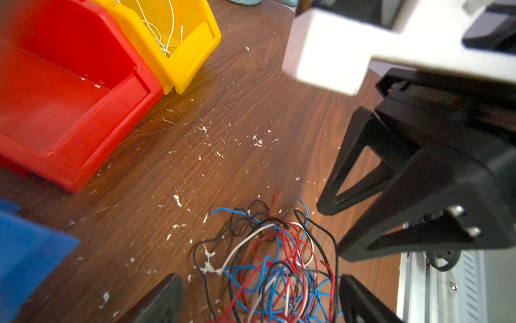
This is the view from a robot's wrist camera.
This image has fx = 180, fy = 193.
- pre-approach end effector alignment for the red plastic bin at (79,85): 193 mm left, then 81 mm up.
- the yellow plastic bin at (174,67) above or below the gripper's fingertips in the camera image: Above.
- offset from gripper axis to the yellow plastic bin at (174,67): 87 mm left, then 97 mm up.
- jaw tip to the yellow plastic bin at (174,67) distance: 202 mm.
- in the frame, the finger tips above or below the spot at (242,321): Above.
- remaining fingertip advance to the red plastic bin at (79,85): 153 mm.
